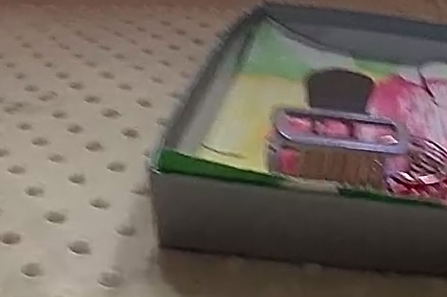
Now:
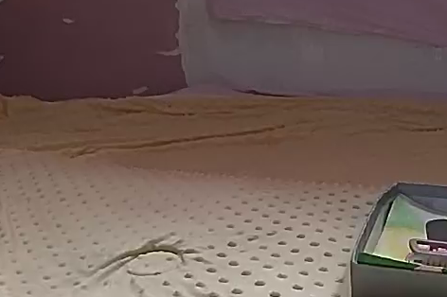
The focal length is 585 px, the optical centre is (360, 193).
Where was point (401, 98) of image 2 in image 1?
out of view
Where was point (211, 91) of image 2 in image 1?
out of view
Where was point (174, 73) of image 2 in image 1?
out of view
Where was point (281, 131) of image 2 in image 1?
out of view
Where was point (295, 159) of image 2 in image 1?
out of view
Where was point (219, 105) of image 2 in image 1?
out of view
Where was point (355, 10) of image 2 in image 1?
out of view
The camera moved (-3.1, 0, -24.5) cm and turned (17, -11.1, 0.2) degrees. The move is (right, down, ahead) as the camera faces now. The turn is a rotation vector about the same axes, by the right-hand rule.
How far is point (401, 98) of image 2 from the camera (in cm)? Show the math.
In image 1: out of view, so can't triangulate
Depth: about 136.6 cm
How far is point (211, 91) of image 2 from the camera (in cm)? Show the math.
In image 1: out of view, so can't triangulate
Depth: about 138.8 cm
